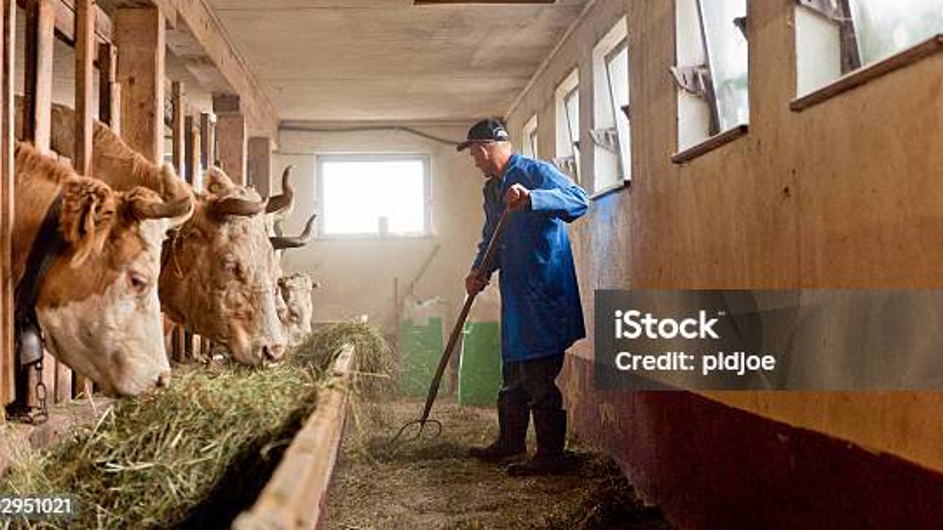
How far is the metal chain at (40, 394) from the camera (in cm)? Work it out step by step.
Opposite edges: (37, 361), (42, 424)
Real size ~ 21.5 cm
Apparent size = sqrt((42 - 37)**2 + (424 - 361)**2) = 63 px
Focal length ~ 1040 px
Depth = focal length * real size / apparent size = 1040 * 21.5 / 63 = 354.9 cm
